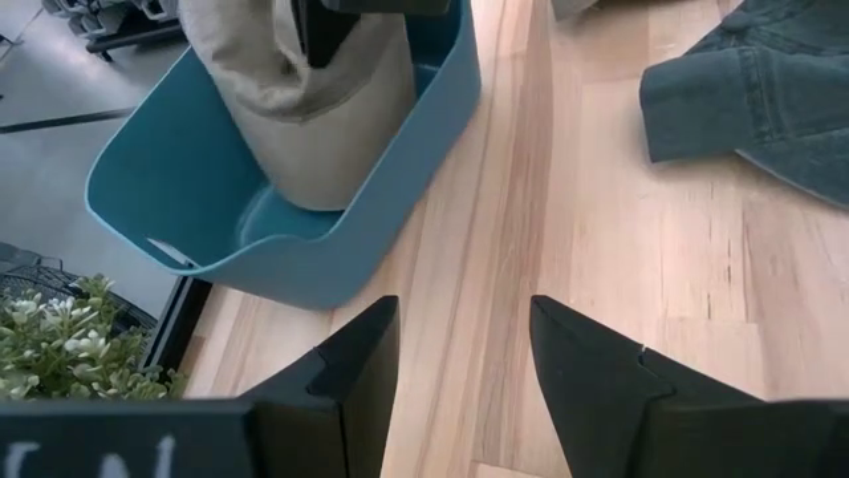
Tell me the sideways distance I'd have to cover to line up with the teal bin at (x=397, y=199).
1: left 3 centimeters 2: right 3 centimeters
1: left 3 centimeters
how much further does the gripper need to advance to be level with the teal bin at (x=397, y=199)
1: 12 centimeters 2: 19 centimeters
2: 19 centimeters
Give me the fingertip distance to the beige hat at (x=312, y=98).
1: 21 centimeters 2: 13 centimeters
1: 21 centimeters
